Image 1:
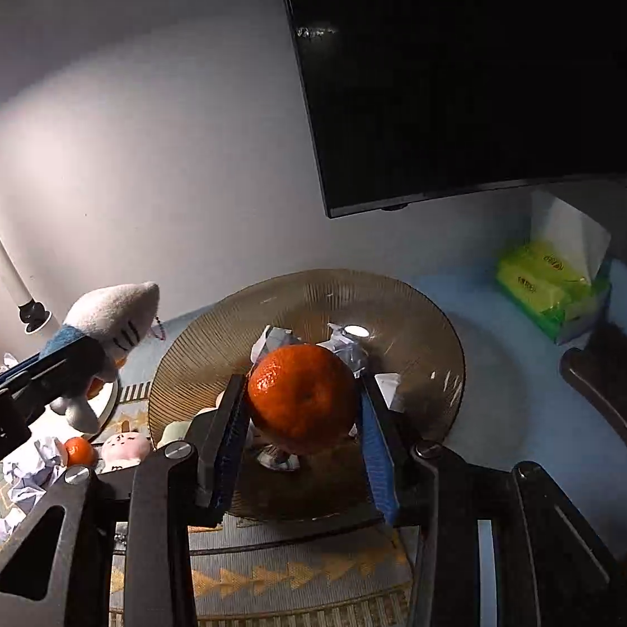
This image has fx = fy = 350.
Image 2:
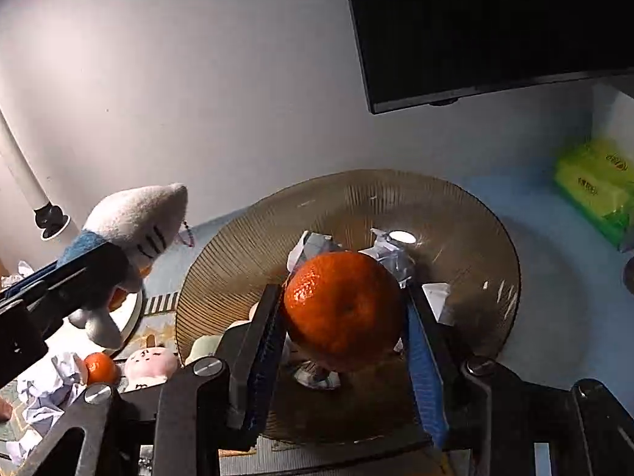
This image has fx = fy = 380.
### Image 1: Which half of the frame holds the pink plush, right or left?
Left.

